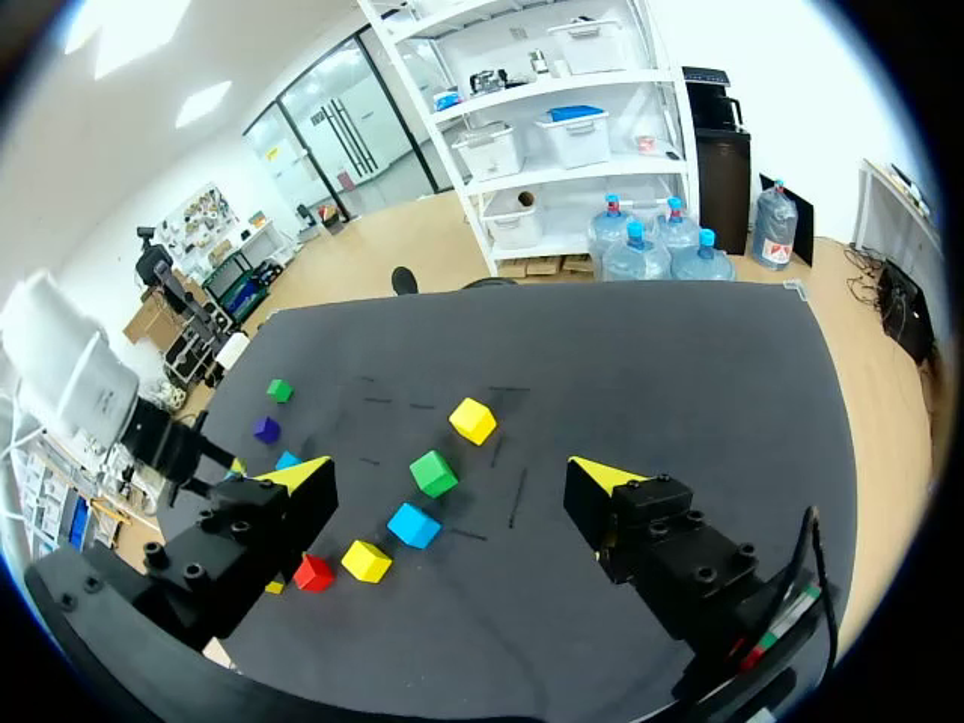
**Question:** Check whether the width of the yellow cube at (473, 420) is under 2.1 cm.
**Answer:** No.

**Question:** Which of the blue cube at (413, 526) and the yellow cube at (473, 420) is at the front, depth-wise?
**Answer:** blue cube

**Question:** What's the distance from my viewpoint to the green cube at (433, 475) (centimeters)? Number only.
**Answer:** 27.5

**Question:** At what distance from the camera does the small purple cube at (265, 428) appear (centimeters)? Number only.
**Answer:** 42.2

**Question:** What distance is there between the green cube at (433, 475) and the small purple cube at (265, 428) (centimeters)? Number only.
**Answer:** 31.6

